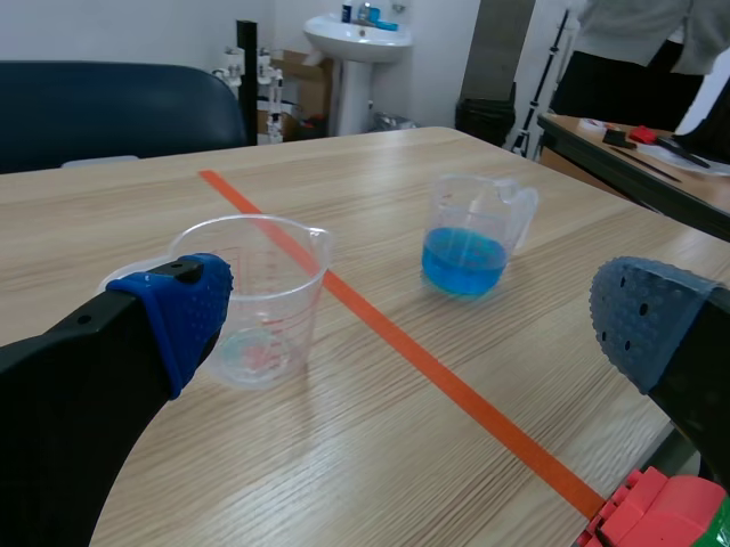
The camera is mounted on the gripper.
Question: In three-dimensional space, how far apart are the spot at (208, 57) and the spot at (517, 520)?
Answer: About 209.0 centimeters

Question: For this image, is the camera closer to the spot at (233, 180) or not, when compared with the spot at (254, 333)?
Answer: No

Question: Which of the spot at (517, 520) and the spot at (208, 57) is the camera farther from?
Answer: The spot at (208, 57)

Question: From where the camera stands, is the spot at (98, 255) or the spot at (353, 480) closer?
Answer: The spot at (353, 480)

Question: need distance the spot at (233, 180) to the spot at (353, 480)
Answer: About 41.8 centimeters

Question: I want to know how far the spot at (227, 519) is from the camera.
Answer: About 21.9 centimeters

